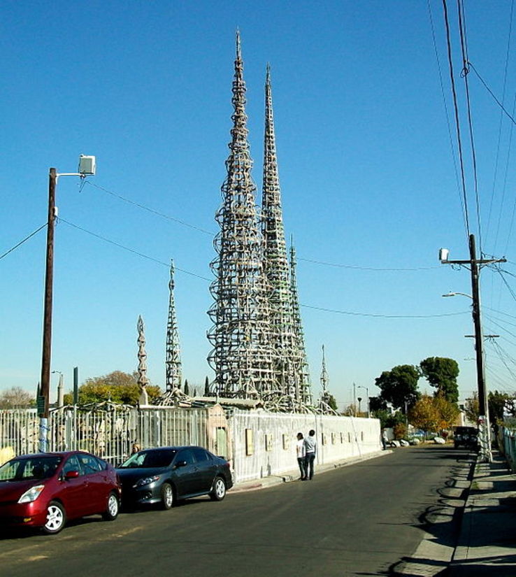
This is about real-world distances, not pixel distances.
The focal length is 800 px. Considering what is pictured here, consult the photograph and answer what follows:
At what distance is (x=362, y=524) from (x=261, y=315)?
48526 mm

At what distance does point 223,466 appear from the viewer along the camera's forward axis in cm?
2212

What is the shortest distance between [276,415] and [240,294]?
24.7 metres

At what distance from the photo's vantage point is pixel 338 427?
53.1 metres

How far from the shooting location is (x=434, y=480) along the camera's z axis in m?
29.3

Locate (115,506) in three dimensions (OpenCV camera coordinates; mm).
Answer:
(-3109, 4728, 17328)

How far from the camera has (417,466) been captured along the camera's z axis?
1570 inches

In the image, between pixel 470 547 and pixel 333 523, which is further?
pixel 333 523

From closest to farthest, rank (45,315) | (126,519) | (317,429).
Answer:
1. (126,519)
2. (45,315)
3. (317,429)

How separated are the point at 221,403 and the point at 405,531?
34.1 metres

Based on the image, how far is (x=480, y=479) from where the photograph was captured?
27.0m

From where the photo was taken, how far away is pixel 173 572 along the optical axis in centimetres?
1058

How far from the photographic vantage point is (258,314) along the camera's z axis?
62938 millimetres

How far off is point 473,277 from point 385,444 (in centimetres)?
4296

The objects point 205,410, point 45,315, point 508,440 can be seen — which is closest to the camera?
point 45,315

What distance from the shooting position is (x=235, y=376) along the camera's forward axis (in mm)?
61875

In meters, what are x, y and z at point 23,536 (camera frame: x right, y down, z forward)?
(-4.40, 4.65, 14.95)

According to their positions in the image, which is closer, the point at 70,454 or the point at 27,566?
the point at 27,566

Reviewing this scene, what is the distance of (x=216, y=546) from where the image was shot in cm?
1287

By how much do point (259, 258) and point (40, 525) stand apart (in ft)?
160

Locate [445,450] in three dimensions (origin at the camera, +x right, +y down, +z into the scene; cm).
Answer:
(1509, 1309, 6431)

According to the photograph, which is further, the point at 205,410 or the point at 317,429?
the point at 317,429

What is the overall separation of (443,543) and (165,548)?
4.74 m
